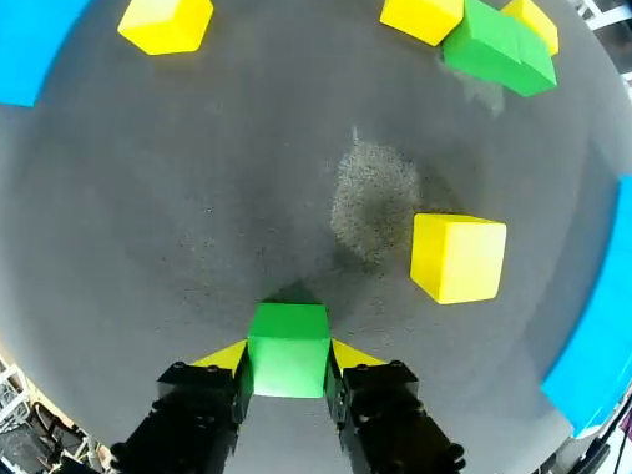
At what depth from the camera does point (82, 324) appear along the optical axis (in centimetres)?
11.0

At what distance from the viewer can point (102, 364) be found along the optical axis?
115 mm

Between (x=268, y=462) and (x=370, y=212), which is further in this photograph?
(x=268, y=462)

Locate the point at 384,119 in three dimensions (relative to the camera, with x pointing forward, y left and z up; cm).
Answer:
(9.8, -2.8, 4.8)

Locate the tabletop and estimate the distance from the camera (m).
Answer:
[228, 169], 0.099 m

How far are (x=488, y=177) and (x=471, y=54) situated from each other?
0.06 meters

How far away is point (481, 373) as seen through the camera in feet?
0.40

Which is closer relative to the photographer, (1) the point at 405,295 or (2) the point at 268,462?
(1) the point at 405,295

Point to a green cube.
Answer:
(287, 338)

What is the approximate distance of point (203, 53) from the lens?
8.8 centimetres

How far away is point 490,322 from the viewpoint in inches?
4.55

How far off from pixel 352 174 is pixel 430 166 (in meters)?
0.04

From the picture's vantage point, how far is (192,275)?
0.350 feet

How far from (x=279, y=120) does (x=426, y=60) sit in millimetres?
74

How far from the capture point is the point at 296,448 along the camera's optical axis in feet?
0.42

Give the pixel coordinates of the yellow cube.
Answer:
(458, 256)

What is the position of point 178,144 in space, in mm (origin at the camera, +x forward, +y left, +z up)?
(96, 57, 40)

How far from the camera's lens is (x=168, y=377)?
64 mm

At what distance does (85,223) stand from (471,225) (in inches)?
6.83
